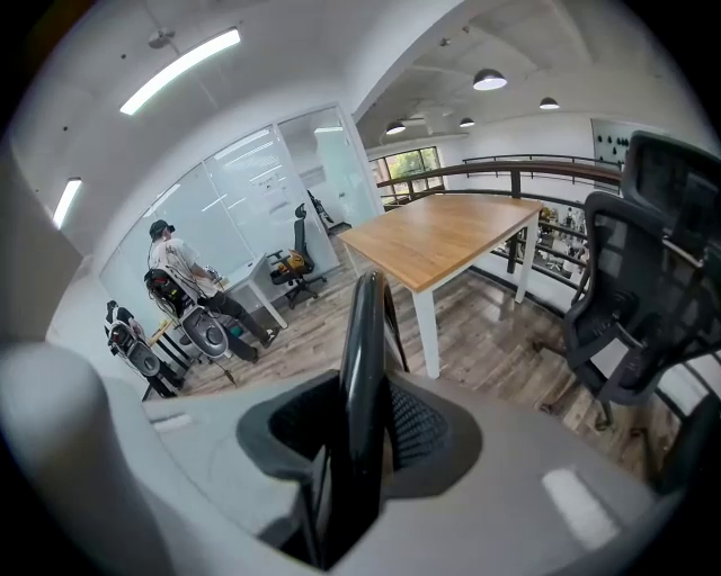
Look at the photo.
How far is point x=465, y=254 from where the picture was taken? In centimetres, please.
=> 51.6 centimetres
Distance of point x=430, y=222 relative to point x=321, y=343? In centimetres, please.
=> 131.6 centimetres
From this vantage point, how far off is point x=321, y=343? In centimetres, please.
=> 149.0 centimetres
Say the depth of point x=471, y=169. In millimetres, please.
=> 1086 millimetres
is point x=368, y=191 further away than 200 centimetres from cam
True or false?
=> True
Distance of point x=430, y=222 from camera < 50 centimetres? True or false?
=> False
